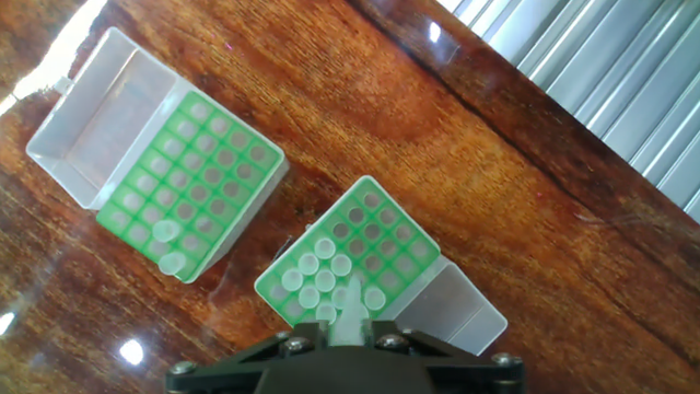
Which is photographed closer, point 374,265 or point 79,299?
point 374,265

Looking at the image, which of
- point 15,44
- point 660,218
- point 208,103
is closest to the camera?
point 208,103

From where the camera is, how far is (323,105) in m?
0.503

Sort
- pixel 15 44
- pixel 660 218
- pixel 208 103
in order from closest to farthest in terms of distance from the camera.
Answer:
pixel 208 103 < pixel 15 44 < pixel 660 218

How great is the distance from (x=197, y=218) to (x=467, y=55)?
0.317 meters

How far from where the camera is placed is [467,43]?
0.510 metres

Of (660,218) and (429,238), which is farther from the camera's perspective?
(660,218)

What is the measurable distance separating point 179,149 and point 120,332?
237mm

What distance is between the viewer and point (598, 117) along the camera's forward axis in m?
0.520

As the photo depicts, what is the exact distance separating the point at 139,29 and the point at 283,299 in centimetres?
31.5

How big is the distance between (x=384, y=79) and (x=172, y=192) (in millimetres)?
246

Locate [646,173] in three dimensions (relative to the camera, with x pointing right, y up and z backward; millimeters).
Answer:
(309, 20, -523)

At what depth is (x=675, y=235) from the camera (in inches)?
20.59

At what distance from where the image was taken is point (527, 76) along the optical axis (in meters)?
0.516

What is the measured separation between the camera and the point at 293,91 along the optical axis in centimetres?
50.2

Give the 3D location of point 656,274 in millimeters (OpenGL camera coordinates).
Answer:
(319, -86, -522)

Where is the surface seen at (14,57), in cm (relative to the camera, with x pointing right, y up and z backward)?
(-33.3, 13.3, -48.7)

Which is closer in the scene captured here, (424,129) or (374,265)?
(374,265)

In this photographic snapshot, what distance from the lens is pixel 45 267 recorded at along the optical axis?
1.608ft

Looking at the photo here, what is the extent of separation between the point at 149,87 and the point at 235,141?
5.10 inches

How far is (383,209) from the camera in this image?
0.375 metres

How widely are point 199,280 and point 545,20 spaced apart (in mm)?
445

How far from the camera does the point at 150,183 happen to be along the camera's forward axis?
0.365m
